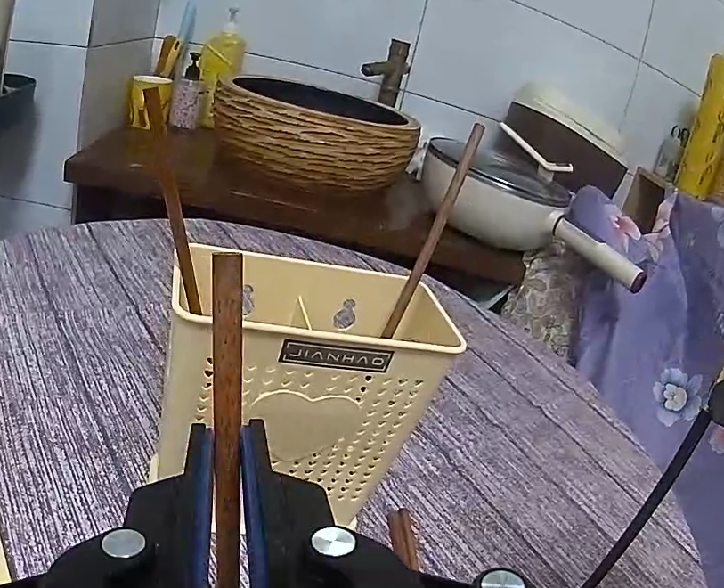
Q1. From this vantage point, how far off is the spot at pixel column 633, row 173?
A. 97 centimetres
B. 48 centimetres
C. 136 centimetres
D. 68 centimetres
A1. C

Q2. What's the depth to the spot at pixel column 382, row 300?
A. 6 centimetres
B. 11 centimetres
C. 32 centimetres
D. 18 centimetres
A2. C

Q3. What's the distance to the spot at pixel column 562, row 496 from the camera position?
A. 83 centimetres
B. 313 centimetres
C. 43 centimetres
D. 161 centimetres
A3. C

